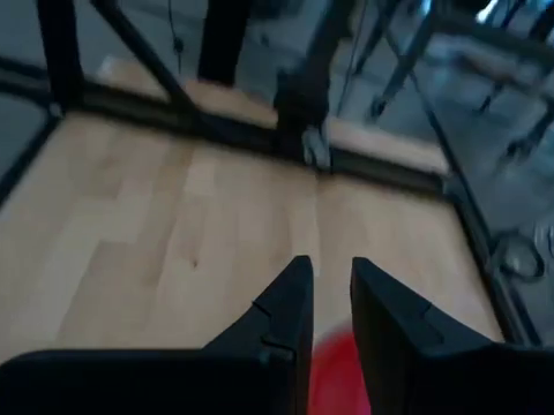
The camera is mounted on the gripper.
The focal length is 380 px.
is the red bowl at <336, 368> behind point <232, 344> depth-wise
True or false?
True

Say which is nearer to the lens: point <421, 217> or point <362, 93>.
point <421, 217>

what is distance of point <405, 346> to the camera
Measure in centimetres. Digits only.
6.1

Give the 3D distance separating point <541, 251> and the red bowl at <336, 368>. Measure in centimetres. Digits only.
205.2

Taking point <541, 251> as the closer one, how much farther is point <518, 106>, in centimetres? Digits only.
143.9

